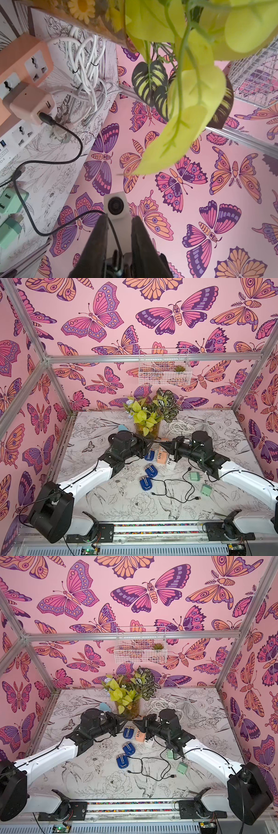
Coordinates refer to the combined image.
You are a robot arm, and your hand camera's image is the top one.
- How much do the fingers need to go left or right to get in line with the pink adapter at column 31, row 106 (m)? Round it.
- 0.11 metres to the left
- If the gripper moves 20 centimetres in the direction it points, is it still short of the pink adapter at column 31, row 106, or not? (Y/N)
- N
